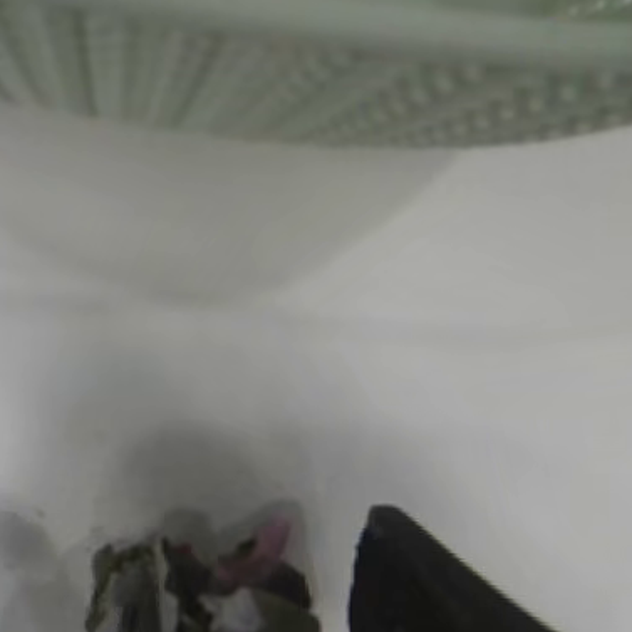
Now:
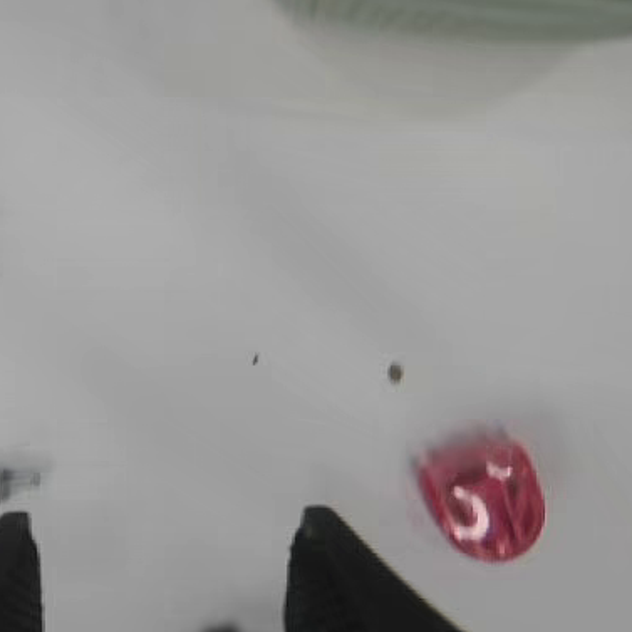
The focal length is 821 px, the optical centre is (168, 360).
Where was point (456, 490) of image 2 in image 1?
out of view
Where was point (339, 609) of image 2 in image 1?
on the gripper
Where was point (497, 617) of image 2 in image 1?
out of view
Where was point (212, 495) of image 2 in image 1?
out of view
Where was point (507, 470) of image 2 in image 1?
out of view
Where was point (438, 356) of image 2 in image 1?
out of view
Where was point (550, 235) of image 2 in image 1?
hidden
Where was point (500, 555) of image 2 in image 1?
out of view
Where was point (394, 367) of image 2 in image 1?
out of view
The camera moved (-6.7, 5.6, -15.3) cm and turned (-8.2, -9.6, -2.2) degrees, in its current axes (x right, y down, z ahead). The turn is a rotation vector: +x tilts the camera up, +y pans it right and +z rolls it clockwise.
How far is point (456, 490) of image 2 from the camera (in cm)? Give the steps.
Same point in image 1: out of view, so can't triangulate
Depth by eye: about 28.6 cm
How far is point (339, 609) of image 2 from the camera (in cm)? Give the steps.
Same point in image 1: it moves with the camera, so can't triangulate
Depth by eye: about 9.1 cm
